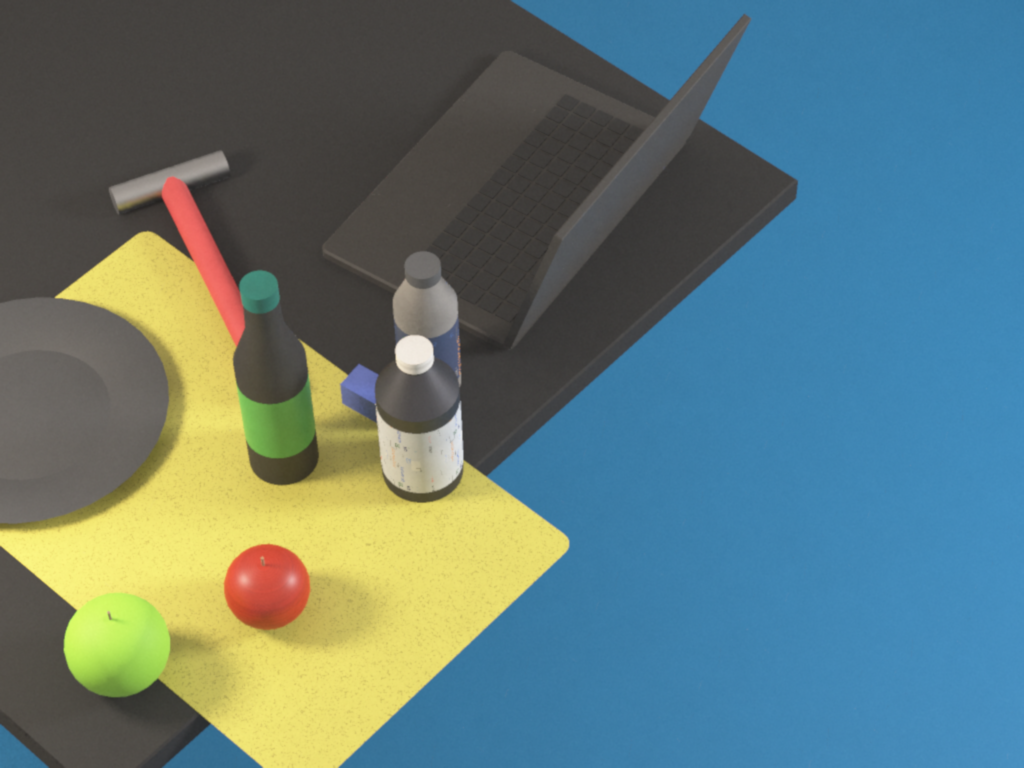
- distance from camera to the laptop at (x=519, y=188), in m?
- 2.29 meters
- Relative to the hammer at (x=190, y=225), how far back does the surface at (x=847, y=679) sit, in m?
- 0.53 meters
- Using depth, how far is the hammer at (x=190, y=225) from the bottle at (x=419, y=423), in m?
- 0.38 meters
